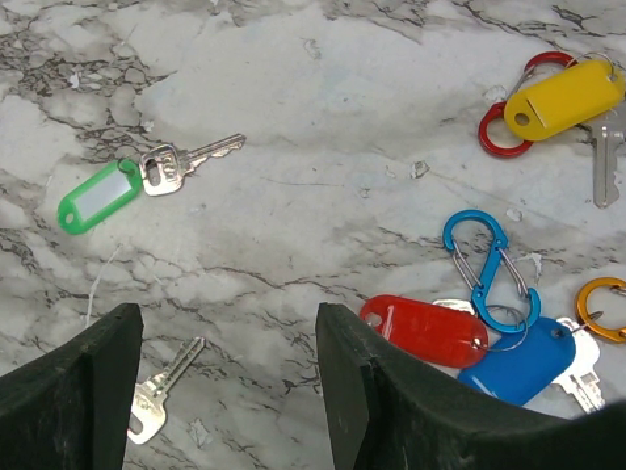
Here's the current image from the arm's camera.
Give me the range from the camera to the red clip at x=554, y=57.
21.3 centimeters
Judging by the image, how wide do you think the yellow tag is?
2.1 centimeters
Farther one, the yellow tag or the green-tagged key at x=99, y=197?
The green-tagged key
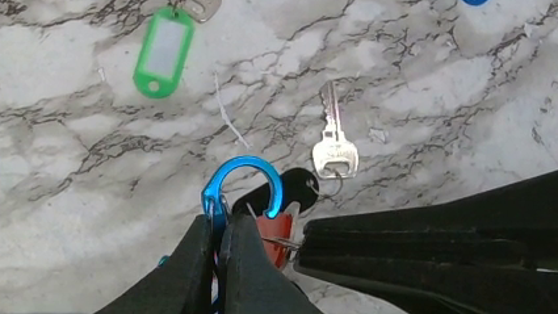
Give me the range from the camera to the green-tagged key at x=159, y=67.
25.8 centimeters
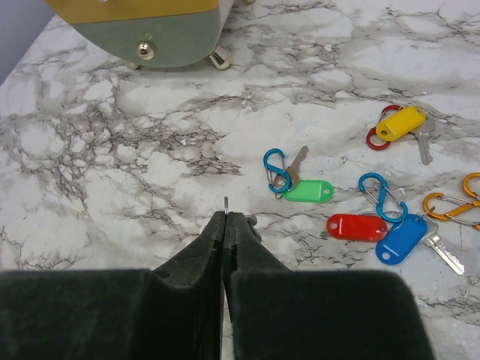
Give me the range from the camera to the blue clip at x=379, y=202.
25.1 centimeters
